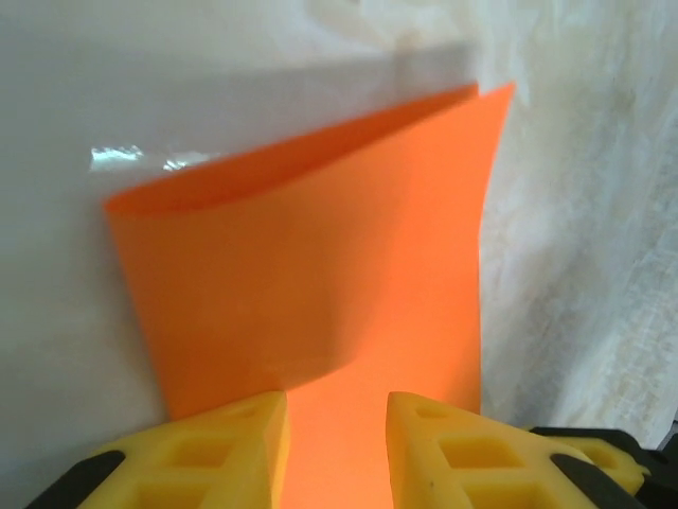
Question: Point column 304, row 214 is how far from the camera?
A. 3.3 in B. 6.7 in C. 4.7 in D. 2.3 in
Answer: A

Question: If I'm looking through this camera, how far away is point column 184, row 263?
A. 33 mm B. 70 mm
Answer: B

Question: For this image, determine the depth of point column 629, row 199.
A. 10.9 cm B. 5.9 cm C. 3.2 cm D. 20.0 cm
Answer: D

